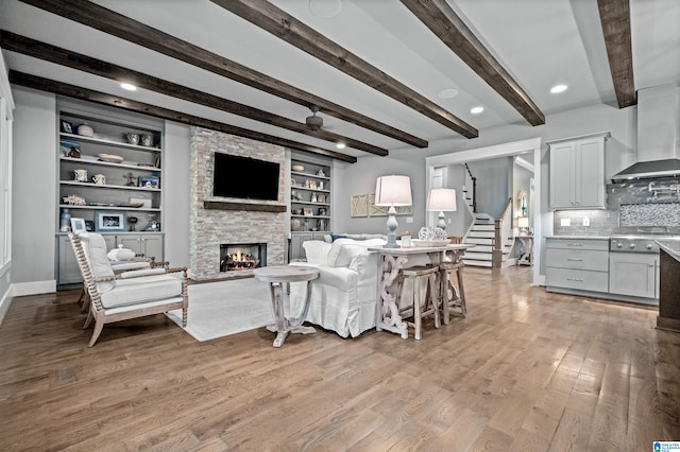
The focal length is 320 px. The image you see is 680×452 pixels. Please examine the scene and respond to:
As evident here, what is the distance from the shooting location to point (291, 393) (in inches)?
74.2

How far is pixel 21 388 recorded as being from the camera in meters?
1.91

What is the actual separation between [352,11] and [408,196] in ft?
5.60

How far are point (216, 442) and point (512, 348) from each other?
228 cm

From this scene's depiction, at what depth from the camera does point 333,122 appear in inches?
232

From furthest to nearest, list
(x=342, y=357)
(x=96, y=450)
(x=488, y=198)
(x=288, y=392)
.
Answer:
1. (x=488, y=198)
2. (x=342, y=357)
3. (x=288, y=392)
4. (x=96, y=450)

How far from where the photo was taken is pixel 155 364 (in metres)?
2.27

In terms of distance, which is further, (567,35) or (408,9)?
(567,35)

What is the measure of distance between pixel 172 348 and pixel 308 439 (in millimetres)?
1630

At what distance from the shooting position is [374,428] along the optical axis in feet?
5.11

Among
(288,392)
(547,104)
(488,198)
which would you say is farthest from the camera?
(488,198)

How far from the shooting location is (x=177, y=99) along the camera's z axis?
15.3 ft

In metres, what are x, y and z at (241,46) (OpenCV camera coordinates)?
(-1.03, -1.88, 3.32)

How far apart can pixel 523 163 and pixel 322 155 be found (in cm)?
631

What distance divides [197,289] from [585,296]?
5.73 meters

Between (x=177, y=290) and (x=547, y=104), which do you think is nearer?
(x=177, y=290)

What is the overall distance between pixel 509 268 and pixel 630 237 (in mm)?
3779

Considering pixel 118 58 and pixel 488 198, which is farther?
pixel 488 198

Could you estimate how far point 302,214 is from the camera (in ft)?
26.9

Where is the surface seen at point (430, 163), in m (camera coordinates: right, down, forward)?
(1.98, -1.35, 6.92)

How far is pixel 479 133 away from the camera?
6.13m

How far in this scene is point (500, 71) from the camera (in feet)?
11.9

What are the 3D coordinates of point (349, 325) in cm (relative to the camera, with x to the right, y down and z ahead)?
(8, 88, 281)
